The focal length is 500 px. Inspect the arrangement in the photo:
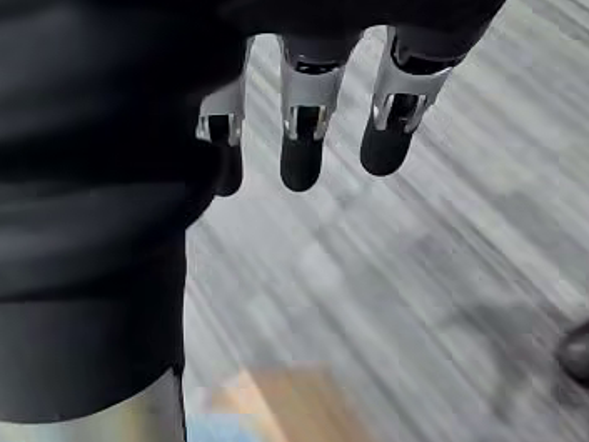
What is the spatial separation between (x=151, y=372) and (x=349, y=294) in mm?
607

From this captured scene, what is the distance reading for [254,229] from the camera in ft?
2.467

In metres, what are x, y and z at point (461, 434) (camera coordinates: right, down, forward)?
(0.188, 0.241, 0.574)

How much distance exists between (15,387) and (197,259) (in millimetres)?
733

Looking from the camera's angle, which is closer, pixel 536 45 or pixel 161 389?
pixel 161 389

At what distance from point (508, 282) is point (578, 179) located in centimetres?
12.8

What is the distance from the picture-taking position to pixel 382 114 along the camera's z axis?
16.8 cm

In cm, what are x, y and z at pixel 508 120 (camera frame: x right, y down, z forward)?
(24.0, -11.0, 64.6)

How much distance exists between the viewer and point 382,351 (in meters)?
0.631

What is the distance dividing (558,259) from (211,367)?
46.2 centimetres

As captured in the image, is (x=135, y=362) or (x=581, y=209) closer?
(x=135, y=362)

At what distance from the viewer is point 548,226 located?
1.967ft

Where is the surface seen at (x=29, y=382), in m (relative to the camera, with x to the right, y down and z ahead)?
(-0.035, 0.021, 0.062)

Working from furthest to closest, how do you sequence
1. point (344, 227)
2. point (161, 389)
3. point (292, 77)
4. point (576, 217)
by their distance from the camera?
1. point (344, 227)
2. point (576, 217)
3. point (292, 77)
4. point (161, 389)

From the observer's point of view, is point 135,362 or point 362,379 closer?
point 135,362

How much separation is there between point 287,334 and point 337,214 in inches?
6.92

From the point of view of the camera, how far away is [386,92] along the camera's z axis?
15.9 cm

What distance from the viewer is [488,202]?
0.630m

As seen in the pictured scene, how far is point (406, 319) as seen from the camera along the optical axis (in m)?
0.630

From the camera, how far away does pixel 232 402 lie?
0.553 m

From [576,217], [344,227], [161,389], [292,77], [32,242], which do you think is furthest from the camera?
[344,227]

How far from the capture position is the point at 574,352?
54.4 cm

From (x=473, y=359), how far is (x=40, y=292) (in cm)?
60.0
